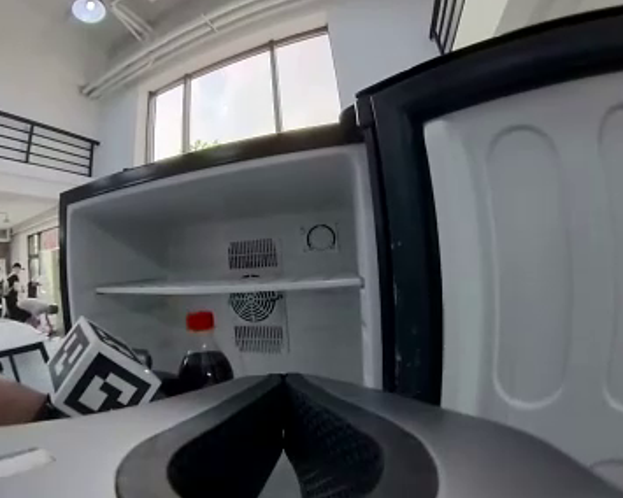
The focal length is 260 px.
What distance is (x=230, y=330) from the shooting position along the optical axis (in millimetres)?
450

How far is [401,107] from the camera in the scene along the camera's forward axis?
142 mm

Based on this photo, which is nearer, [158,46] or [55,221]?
[158,46]

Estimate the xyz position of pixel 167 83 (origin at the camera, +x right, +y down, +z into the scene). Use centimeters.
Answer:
(-280.8, -334.2, 427.0)

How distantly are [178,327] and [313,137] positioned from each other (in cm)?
43.3

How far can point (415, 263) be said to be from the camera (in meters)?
0.143

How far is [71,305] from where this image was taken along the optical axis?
26.3 cm

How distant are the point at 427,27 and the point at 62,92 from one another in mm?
6276

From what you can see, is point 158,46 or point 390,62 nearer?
point 390,62

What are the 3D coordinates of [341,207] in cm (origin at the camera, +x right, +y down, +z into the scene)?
(4.7, -6.4, 40.6)

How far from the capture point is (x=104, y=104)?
4326mm

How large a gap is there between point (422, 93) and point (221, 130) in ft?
14.843

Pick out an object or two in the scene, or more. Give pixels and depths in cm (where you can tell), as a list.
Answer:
- bottle (202, 358): 25.6 cm
- open door (615, 295)

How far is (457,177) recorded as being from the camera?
128mm

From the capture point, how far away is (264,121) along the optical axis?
3732 millimetres

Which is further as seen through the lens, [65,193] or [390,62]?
[390,62]

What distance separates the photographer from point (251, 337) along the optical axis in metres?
0.443

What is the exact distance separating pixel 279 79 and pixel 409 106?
434.6 centimetres
